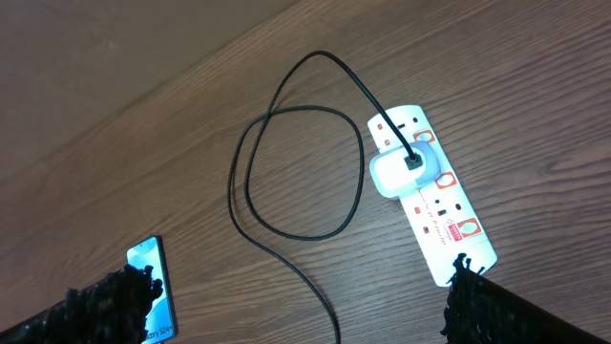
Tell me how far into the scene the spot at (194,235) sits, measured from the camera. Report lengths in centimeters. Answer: 48.5
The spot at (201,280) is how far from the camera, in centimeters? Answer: 46.2
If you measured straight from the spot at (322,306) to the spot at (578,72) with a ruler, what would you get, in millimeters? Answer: 388
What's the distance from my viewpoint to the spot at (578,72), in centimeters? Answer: 32.8
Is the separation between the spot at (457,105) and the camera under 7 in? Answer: No
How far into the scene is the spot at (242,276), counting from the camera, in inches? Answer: 17.2
